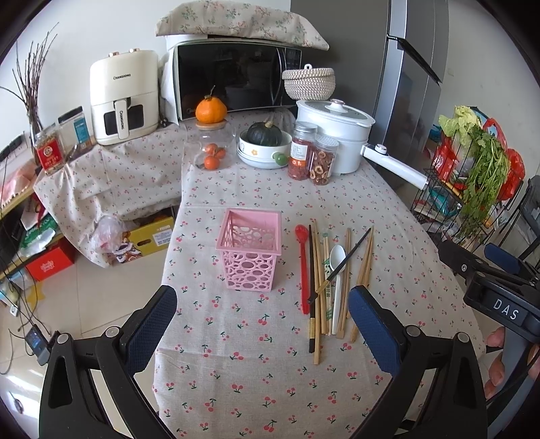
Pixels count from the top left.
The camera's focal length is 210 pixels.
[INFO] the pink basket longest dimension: 12 centimeters
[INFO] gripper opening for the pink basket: 8 centimeters
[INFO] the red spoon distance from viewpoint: 40 centimeters
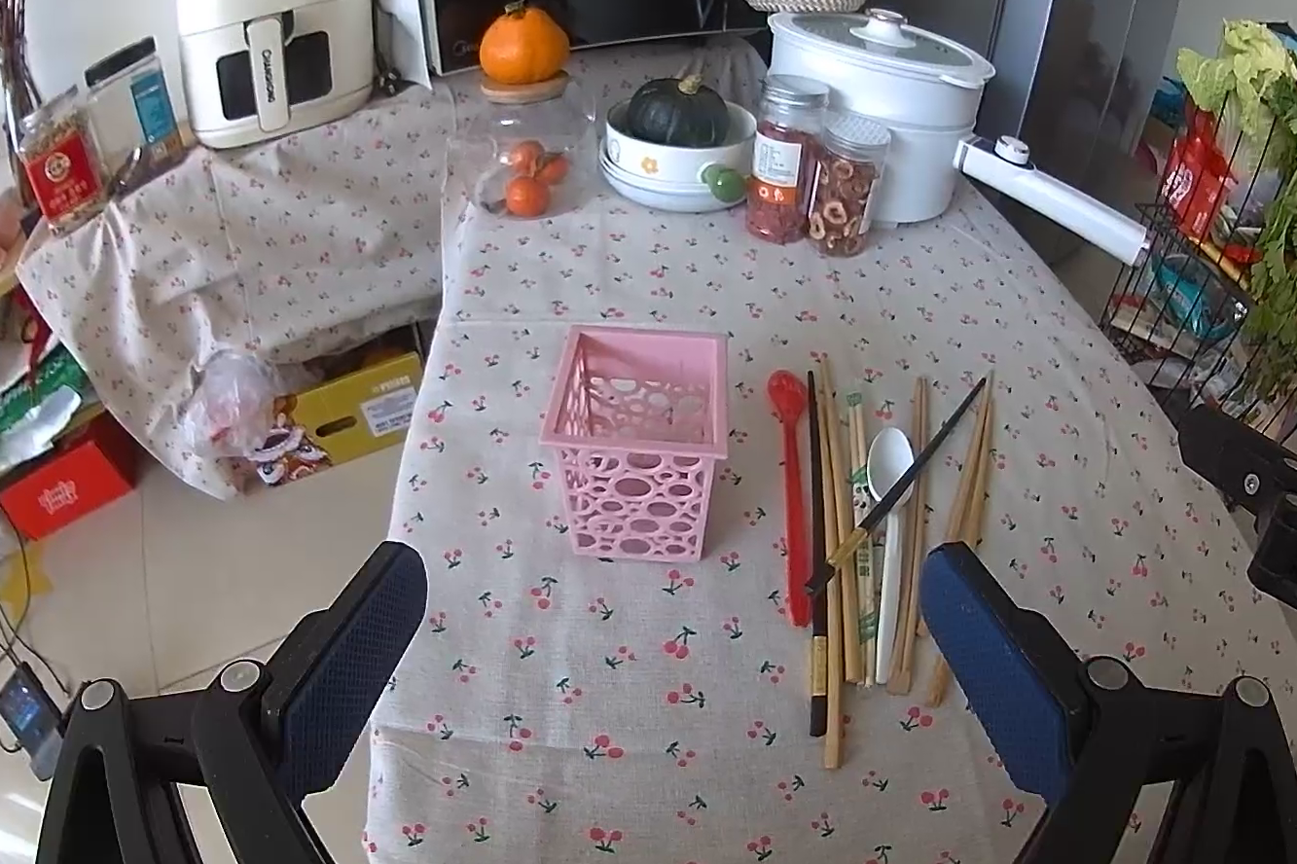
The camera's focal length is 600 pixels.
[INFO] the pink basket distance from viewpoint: 32 centimeters
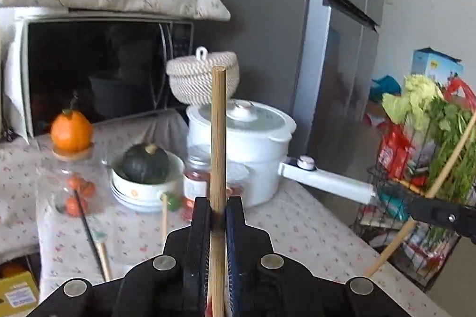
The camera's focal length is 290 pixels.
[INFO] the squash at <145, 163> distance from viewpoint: 56 centimeters
